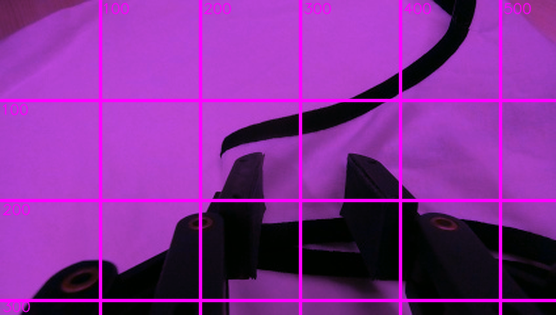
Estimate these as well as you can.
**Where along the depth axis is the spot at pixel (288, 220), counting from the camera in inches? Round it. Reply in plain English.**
I'd estimate 4 inches.

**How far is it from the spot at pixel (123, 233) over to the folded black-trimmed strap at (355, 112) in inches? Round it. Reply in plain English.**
I get 4 inches.

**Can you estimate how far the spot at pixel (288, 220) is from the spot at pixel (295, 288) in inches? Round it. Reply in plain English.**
approx 1 inch

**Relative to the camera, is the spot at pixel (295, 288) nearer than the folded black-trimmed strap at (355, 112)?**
Yep.

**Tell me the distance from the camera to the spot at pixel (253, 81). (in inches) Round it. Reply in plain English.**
Roughly 6 inches.

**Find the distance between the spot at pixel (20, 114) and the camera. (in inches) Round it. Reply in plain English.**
Close to 6 inches.

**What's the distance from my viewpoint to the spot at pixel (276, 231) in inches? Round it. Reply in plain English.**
Looks like 4 inches.

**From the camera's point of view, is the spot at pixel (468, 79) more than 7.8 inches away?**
Nope.

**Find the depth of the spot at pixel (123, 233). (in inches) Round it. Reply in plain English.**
The depth is 4 inches.

